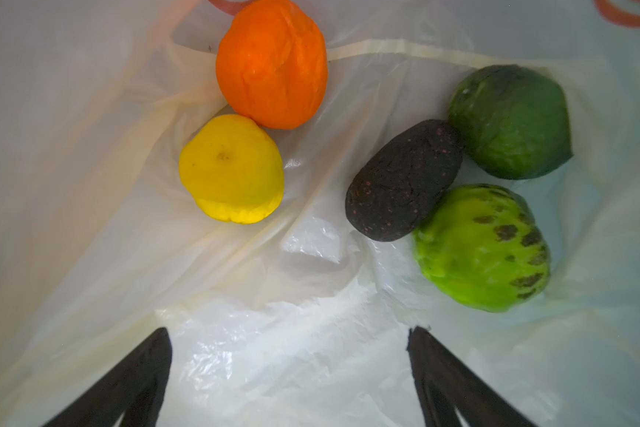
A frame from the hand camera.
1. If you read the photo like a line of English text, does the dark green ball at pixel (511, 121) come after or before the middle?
after
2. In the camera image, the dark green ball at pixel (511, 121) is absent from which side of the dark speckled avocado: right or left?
left
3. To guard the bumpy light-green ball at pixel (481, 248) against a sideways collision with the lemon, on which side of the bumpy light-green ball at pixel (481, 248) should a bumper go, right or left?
left
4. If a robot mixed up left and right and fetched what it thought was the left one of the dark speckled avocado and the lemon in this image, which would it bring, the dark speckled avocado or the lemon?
the dark speckled avocado
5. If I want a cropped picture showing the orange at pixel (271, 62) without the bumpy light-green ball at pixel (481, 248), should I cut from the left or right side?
right
